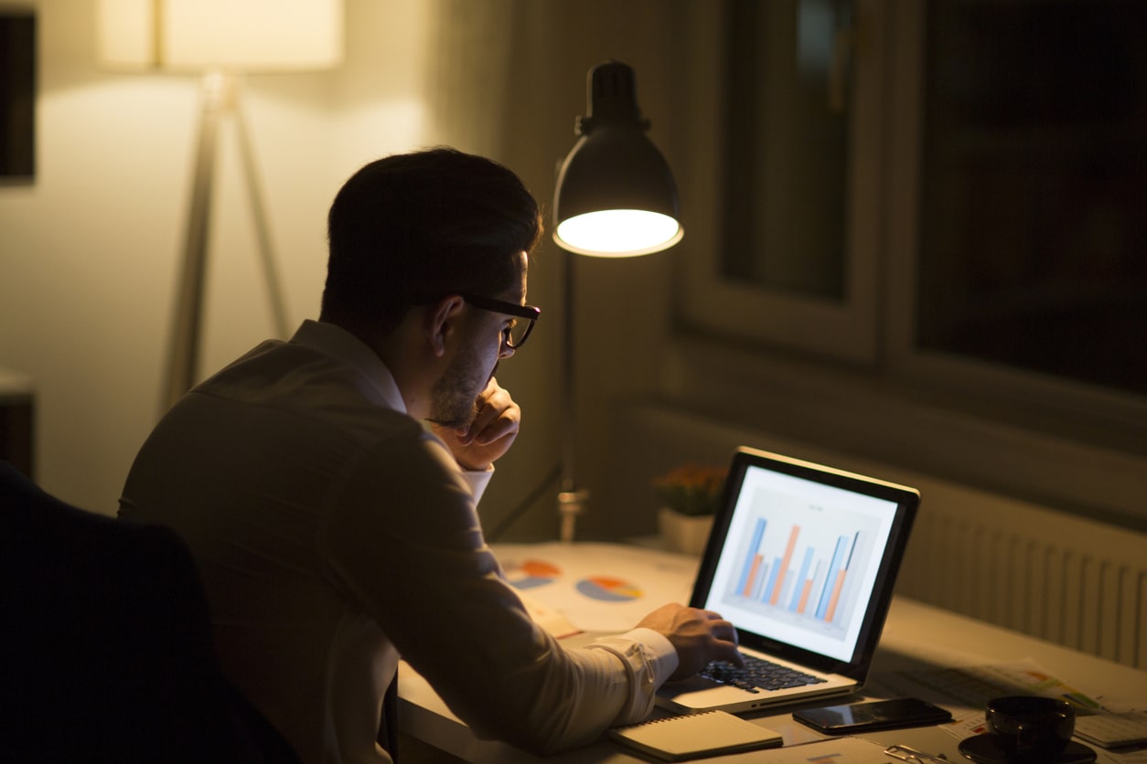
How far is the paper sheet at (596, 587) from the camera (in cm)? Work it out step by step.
Edge pixels: (498, 562), (699, 562)
Actual span across the line of sight: about 25.6 cm
Apparent span = 699 - 498 = 201 px
Focal length: about 2990 px
Distance from the camera = focal length * actual span / apparent span = 2990 * 25.6 / 201 = 380.8 cm
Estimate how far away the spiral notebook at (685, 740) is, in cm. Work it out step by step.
Edge pixels: (610, 735), (782, 744)
Actual span across the line of sight: about 18.4 cm
Apparent span = sqrt((782 - 610)^2 + (744 - 735)^2) = 172 px
Distance from the camera = focal length * actual span / apparent span = 2990 * 18.4 / 172 = 319.9 cm
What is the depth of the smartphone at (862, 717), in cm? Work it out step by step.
Edge pixels: (799, 723), (944, 709)
Actual span across the line of sight: about 15.9 cm
Apparent span = sqrt((944 - 799)^2 + (723 - 709)^2) = 146 px
Distance from the camera = focal length * actual span / apparent span = 2990 * 15.9 / 146 = 325.6 cm
